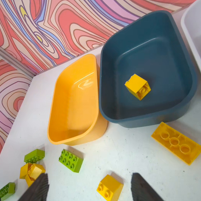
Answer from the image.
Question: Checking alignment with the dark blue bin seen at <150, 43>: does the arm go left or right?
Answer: right

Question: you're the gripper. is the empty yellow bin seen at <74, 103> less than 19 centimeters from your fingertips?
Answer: no

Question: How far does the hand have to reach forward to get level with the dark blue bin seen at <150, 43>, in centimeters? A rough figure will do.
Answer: 31

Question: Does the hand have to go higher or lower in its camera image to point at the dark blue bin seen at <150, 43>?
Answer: up

